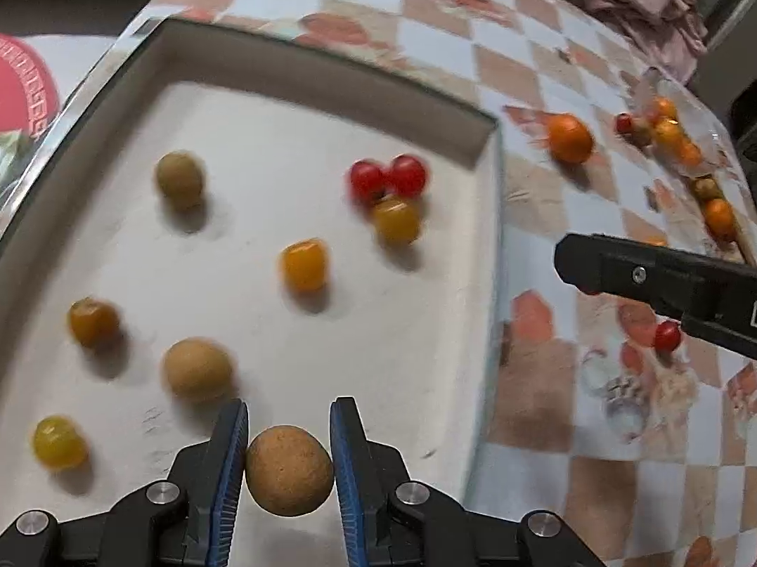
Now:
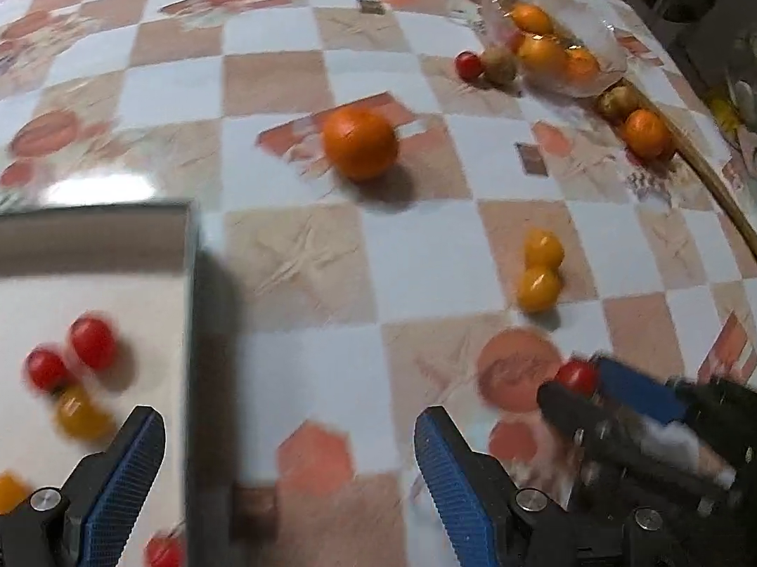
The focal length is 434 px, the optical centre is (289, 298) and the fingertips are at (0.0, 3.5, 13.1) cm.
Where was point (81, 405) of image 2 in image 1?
[411, 210]
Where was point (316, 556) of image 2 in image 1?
[526, 386]
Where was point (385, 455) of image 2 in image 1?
[570, 332]
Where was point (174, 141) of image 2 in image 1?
[447, 82]
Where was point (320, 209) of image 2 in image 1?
[539, 168]
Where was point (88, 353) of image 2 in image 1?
[406, 181]
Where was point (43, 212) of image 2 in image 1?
[370, 69]
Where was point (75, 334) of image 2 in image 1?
[398, 165]
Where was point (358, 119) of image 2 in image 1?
[577, 124]
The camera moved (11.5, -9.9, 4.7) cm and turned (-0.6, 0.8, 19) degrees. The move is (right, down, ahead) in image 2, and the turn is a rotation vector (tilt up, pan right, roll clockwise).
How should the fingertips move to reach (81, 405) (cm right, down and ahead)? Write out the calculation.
In image 1: (411, 210)
Lens distortion: too large to triangulate
Depth by eye ≈ 14.6 cm
Right of the camera ≈ -7.8 cm
Down from the camera ≈ 4.0 cm
Offset = (right, down, depth) - fingertips = (-7.8, 4.0, 14.6) - (0.0, 3.5, 13.1) = (-7.8, 0.5, 1.5) cm
If I closed now, would that point be between the fingertips? no
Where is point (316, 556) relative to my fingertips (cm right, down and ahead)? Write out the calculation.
In image 1: (526, 386)
Lens distortion: too large to triangulate
Depth by eye ≈ 14.9 cm
Right of the camera ≈ 1.1 cm
Down from the camera ≈ 10.2 cm
Offset = (right, down, depth) - fingertips = (1.1, 10.2, 14.9) - (0.0, 3.5, 13.1) = (1.1, 6.7, 1.8) cm
If I closed now, would that point be between the fingertips? no
